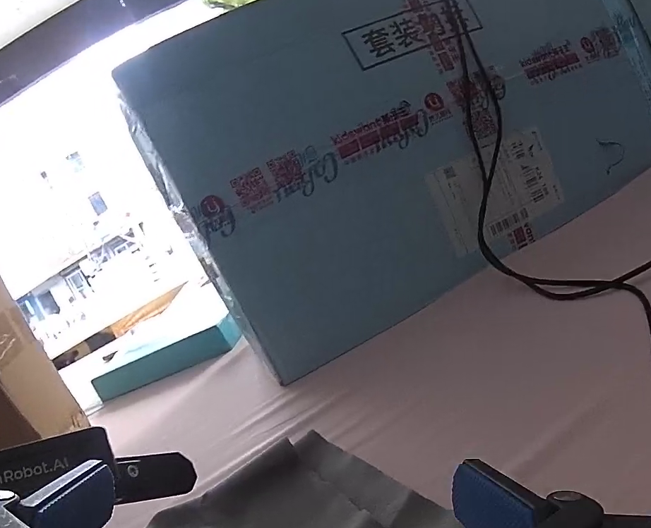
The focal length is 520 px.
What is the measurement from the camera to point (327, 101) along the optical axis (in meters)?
0.399

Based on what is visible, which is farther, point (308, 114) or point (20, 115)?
point (20, 115)

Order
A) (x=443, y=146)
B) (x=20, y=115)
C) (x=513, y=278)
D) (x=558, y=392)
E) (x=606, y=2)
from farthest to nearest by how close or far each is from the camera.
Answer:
(x=20, y=115), (x=606, y=2), (x=443, y=146), (x=513, y=278), (x=558, y=392)

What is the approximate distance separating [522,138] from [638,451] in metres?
0.334

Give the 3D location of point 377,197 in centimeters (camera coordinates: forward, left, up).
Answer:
(41.3, -4.1, 5.3)

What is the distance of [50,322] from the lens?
11.076 feet

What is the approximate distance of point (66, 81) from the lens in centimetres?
332.4

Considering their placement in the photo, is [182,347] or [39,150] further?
[39,150]

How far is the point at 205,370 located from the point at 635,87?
1.852 ft

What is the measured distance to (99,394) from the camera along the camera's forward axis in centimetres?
62.7

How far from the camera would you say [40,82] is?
10.699ft

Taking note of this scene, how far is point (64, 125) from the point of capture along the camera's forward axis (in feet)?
11.040

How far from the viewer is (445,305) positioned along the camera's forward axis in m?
0.411

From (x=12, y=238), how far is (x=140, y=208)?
0.978 metres

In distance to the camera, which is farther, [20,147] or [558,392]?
[20,147]

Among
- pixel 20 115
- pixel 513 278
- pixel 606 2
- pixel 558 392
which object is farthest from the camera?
pixel 20 115

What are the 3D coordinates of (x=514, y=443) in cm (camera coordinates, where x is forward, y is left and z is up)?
(21.6, -8.6, -7.8)

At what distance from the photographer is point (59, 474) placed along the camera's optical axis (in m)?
0.149

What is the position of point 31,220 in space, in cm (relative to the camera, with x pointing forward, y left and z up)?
(335.2, 207.8, 36.7)

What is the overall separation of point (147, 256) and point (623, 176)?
3473 millimetres

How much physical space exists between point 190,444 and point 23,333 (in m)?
0.258

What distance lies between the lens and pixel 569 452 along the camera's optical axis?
193 mm

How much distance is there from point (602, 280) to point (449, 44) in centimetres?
24.0
